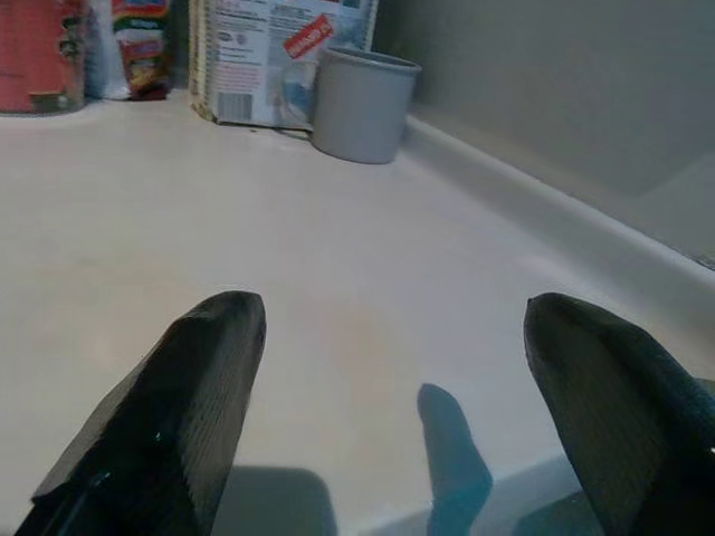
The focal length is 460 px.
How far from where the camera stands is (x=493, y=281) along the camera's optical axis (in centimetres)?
24.5

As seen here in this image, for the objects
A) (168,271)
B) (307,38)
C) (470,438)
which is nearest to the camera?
(470,438)

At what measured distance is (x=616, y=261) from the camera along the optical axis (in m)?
0.256

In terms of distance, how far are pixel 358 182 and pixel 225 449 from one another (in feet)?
0.935

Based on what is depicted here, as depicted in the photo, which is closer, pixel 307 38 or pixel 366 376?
pixel 366 376

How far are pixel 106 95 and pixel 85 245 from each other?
10.98 inches

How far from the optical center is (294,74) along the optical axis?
15.80 inches

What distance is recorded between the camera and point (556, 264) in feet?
0.913

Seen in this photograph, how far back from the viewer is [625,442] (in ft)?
0.220

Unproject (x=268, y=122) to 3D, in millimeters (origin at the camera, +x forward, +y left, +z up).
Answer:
(418, 86, 135)

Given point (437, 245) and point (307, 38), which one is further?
point (307, 38)

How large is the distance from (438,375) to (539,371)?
76mm

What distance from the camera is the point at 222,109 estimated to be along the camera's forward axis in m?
0.399

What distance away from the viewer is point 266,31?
1.234 ft

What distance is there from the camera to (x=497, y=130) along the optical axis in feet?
1.118

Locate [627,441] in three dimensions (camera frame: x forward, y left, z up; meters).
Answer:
(0.066, -0.040, -0.026)

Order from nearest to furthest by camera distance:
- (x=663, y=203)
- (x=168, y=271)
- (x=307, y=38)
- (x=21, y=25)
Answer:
(x=168, y=271) < (x=663, y=203) < (x=21, y=25) < (x=307, y=38)

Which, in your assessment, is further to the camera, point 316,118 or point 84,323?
point 316,118

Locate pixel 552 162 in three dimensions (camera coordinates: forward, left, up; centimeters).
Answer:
(30.1, -12.8, 7.1)

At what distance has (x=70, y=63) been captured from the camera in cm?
33.7

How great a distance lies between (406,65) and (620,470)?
39.3 centimetres

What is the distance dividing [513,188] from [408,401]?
0.708ft

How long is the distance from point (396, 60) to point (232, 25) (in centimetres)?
14.3
